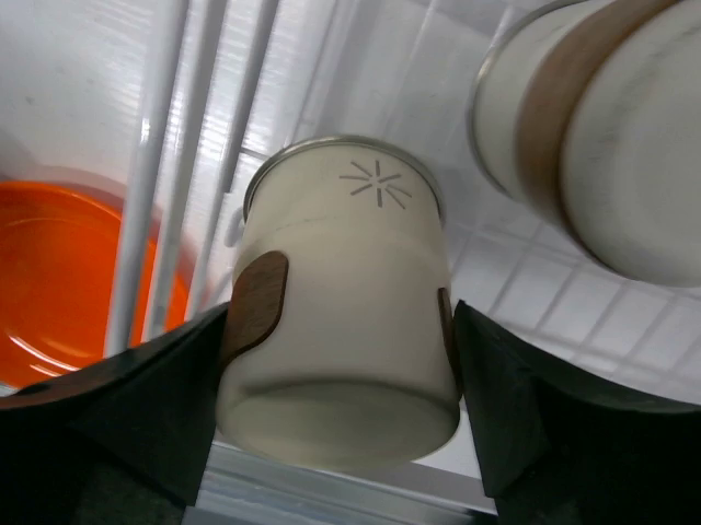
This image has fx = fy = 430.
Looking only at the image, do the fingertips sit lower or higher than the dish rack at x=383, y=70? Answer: lower
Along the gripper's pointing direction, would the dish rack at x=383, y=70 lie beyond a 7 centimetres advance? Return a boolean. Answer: true
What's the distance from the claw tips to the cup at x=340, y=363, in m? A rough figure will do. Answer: 0.05 metres
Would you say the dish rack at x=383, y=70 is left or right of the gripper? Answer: right
